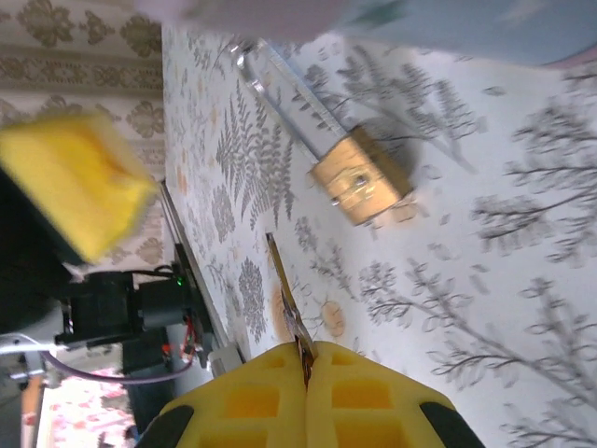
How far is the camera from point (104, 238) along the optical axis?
4.99 inches

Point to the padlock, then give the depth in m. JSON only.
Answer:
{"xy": [359, 177], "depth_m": 0.109}

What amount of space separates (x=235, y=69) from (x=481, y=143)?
8.21 inches

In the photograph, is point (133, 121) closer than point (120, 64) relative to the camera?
No

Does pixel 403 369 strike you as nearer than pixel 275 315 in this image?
Yes

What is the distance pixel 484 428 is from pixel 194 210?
0.39m

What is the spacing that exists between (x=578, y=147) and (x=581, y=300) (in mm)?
31

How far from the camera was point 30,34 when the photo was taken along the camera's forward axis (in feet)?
1.78

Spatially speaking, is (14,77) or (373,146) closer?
(373,146)

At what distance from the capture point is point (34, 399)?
4022 mm

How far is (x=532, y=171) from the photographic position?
8.1cm

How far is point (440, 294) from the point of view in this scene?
0.11 metres

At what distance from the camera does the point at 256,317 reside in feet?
0.87

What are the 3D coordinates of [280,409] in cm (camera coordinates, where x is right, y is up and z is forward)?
(-0.4, -3.2, 6.3)

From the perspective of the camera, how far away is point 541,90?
78 mm

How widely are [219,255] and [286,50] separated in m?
0.21

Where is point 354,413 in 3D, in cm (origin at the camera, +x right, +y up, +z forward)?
(0.9, -3.2, 6.1)

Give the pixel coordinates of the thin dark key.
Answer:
(287,294)

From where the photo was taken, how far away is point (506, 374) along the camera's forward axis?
9.1cm
